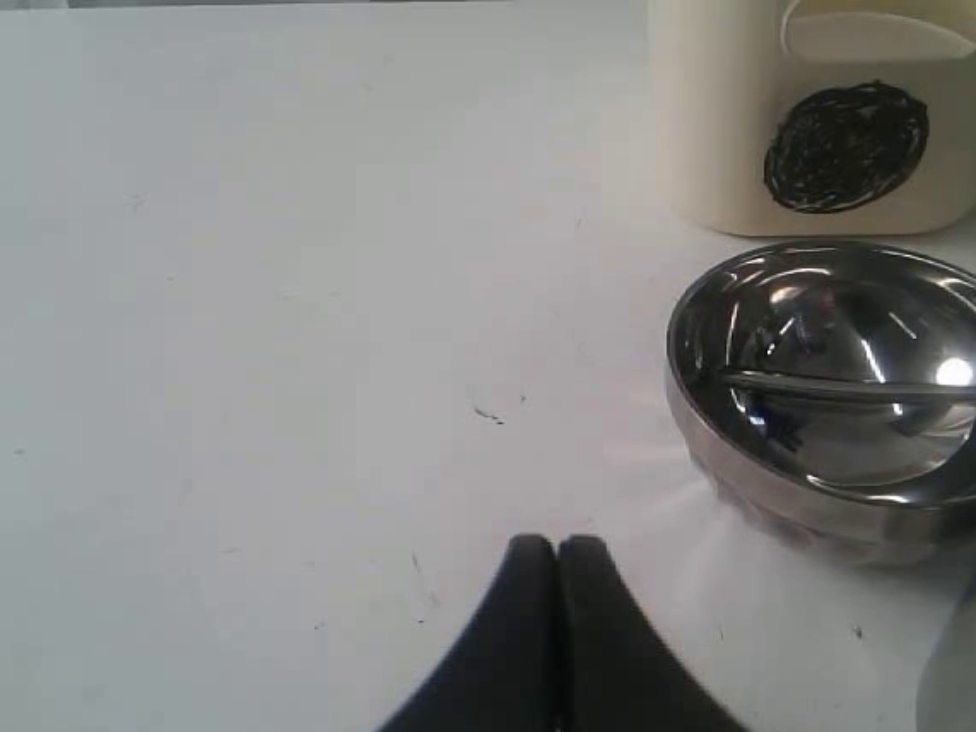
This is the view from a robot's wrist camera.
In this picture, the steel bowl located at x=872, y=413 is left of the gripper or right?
I'm going with right.
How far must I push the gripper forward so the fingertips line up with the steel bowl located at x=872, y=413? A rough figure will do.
It's 14 cm.
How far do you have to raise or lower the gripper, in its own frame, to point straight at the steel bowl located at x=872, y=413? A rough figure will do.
The gripper should go 3 cm down.
